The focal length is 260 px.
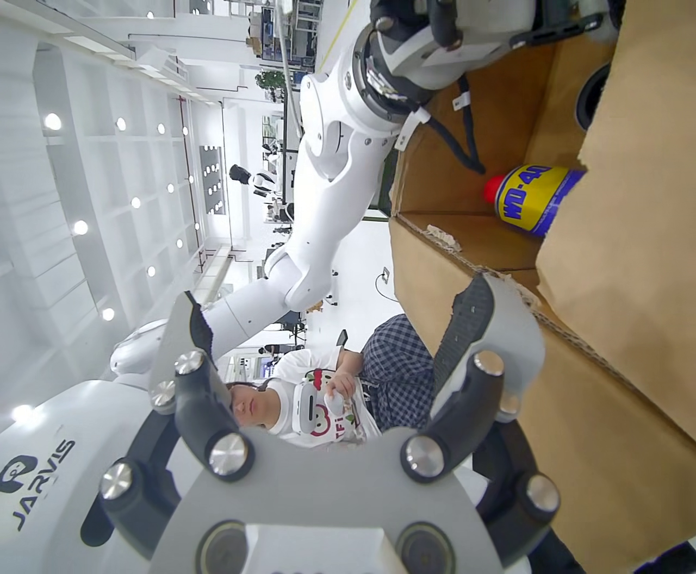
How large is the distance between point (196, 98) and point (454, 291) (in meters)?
7.571

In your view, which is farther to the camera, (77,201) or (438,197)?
(77,201)

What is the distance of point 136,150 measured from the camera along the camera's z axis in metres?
4.682

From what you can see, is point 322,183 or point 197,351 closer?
point 197,351

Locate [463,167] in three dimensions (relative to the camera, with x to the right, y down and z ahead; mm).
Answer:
(142, -124, 284)

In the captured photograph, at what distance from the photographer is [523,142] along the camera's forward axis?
28.2 centimetres

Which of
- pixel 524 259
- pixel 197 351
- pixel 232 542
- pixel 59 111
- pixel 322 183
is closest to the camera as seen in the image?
pixel 232 542

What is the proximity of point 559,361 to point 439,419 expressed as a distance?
9.9 cm

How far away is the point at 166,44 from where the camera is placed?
4.259 metres

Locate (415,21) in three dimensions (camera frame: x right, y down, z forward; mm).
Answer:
(37, -119, 112)

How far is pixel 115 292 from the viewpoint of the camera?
14.223 feet

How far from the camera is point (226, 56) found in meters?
4.467

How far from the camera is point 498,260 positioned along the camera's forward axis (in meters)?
0.182

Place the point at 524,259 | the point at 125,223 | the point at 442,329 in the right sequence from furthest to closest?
the point at 125,223 > the point at 442,329 > the point at 524,259

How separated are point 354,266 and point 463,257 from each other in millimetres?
2918

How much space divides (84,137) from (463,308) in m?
5.718

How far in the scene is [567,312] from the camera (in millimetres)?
121

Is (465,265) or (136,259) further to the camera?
(136,259)

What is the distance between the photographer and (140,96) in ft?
15.316

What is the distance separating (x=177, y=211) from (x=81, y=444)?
6.768m

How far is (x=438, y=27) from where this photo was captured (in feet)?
0.333

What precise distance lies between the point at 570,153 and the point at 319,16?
5856 mm

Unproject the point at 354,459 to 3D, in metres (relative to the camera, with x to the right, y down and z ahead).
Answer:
(0.004, 0.041, 0.057)
